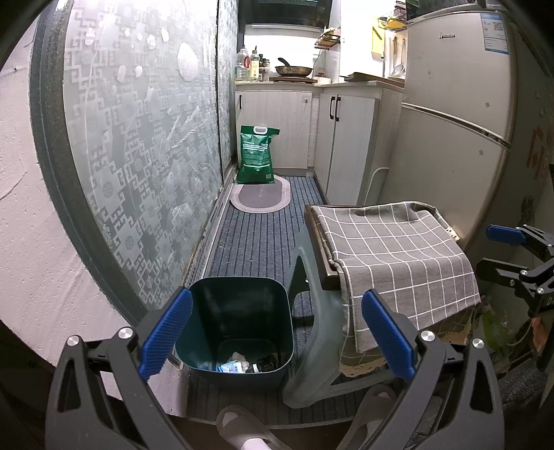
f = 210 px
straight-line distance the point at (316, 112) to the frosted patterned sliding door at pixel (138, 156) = 131.1 cm.
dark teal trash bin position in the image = (238, 312)
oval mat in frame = Y.
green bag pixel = (257, 156)
